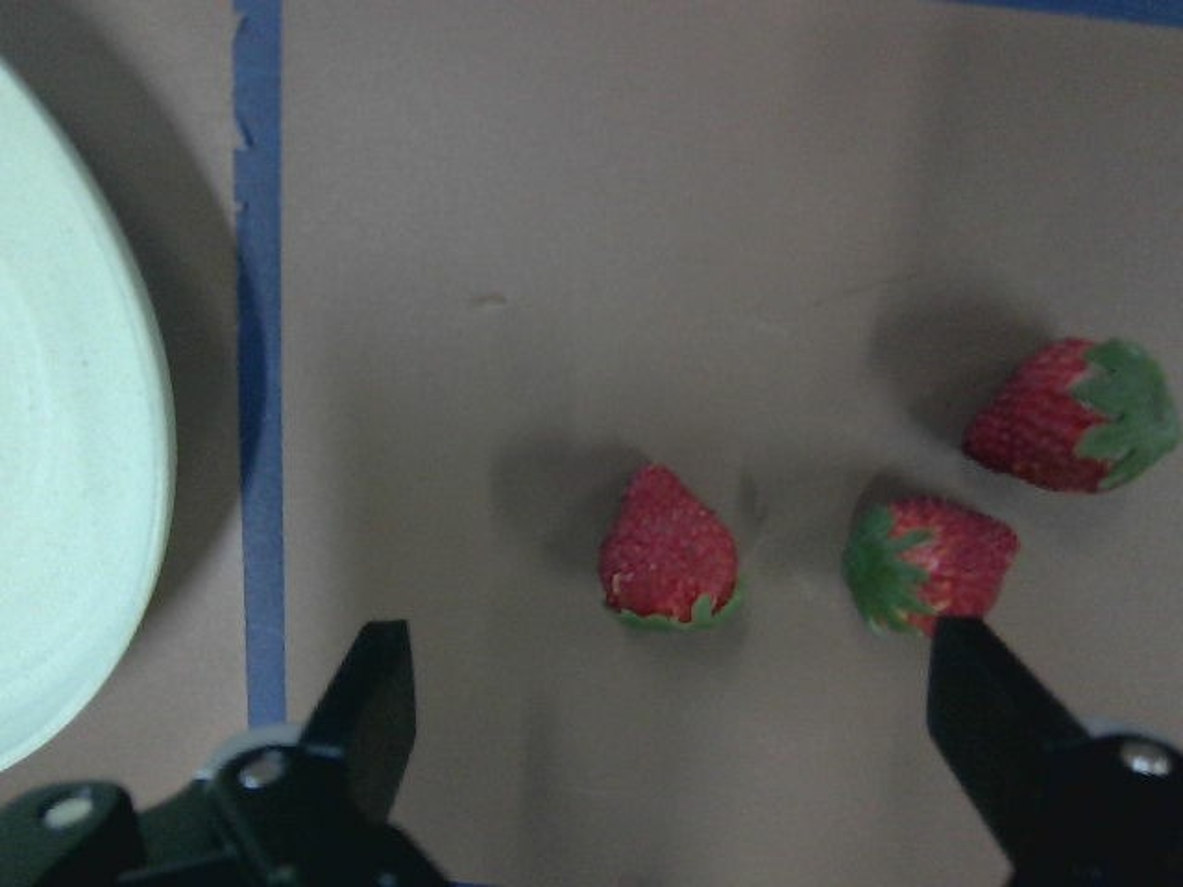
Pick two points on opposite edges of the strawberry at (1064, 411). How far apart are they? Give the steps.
Physical size ≈ 2.9 cm
Edge pixels: (1020, 367), (1131, 478)
Size in the image = √((1131 - 1020)² + (478 - 367)²) = 157 px
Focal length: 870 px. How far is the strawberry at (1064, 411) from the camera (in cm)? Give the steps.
Distance from the camera = focal length × physical size / size in the image = 870 × 2.9 / 157 = 16.1 cm
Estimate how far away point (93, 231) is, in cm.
16.4
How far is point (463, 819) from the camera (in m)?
0.227
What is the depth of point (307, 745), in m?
0.109
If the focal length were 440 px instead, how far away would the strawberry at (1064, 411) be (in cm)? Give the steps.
Distance from the camera = focal length × physical size / size in the image = 440 × 2.9 / 157 = 8.1 cm
